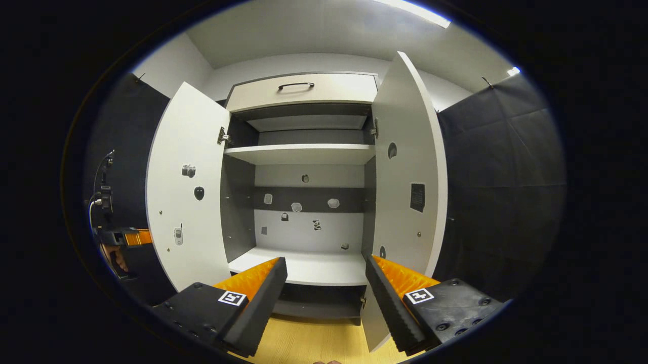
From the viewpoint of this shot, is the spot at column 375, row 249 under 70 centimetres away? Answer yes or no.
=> Yes
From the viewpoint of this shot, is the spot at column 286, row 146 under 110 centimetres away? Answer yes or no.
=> Yes
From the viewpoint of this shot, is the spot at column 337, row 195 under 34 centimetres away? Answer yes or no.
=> No
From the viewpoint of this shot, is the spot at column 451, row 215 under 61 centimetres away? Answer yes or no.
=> No
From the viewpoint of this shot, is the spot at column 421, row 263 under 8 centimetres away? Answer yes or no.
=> No
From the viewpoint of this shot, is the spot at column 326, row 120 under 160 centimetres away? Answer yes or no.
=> Yes
